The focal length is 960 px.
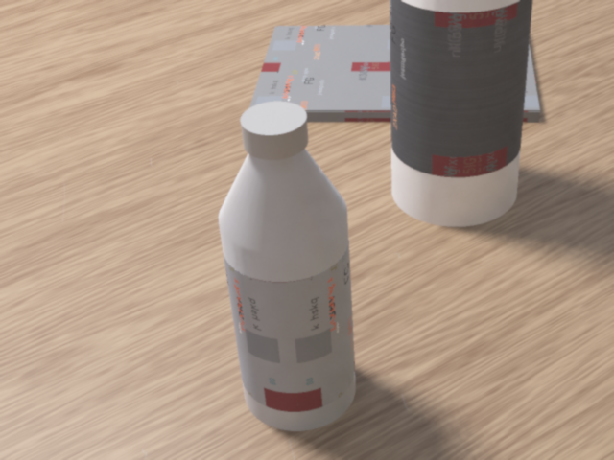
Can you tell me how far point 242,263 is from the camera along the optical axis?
17.73 inches

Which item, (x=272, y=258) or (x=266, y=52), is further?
(x=266, y=52)

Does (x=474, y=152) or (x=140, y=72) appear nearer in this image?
(x=474, y=152)

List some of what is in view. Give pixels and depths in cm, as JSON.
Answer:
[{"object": "bottle", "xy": [289, 275], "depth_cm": 44.6}]

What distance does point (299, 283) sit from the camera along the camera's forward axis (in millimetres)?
450

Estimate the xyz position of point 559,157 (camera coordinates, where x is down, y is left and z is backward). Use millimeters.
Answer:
(-53, -186, -705)

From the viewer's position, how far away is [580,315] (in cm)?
56.8

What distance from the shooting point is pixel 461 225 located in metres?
0.645

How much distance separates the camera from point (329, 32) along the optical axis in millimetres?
875

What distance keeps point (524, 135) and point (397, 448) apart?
0.323 meters

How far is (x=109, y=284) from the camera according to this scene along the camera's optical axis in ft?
2.036

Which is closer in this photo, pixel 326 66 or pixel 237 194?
pixel 237 194

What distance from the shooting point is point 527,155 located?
71.0 centimetres

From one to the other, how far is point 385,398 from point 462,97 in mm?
191

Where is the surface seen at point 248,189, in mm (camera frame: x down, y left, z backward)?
(-19, 27, -439)

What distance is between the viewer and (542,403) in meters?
0.515

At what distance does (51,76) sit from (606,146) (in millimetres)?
484
